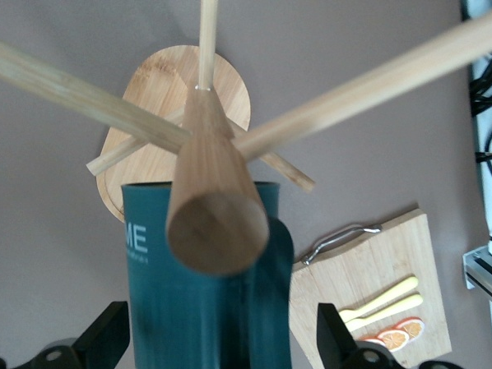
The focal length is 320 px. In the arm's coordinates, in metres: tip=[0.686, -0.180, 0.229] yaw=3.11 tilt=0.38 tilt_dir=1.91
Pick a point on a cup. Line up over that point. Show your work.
Cup: at (200, 304)
Spot straight below the gripper: (204, 170)
Error right in the picture ≈ -0.009 m
Error up in the picture ≈ 0.043 m (measured in the arm's xy plane; from this camera angle, the point appears below the landing spot)
Picture right, in the arm's axes = (cos(yaw), sin(yaw)) = (cos(3.11), sin(3.11)) = (-1.000, 0.032)
Picture up, in the arm's axes = (-sin(yaw), cos(yaw)) = (-0.032, -1.000)
Move = error right * picture right + error up * picture up = -0.009 * (-1.000, 0.032) + 0.043 * (-0.032, -1.000) = (0.008, -0.043) m
Target = tip + move = (0.686, -0.180) + (0.008, -0.043) = (0.694, -0.223) m
Length of the move = sqrt(0.008^2 + (-0.043)^2) = 0.044 m
Lined up to begin with (within 0.02 m)? 0.044 >= 0.02, so no
